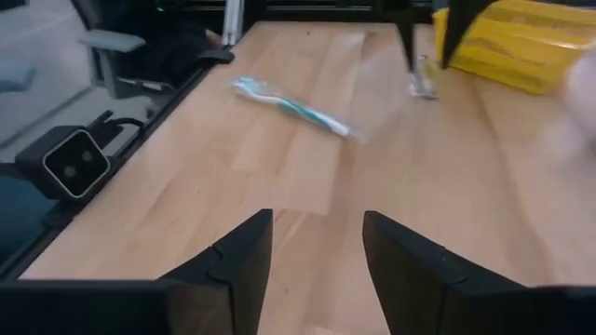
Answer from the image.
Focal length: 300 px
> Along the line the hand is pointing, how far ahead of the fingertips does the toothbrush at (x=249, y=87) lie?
261 millimeters.
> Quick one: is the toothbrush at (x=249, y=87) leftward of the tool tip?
Yep.
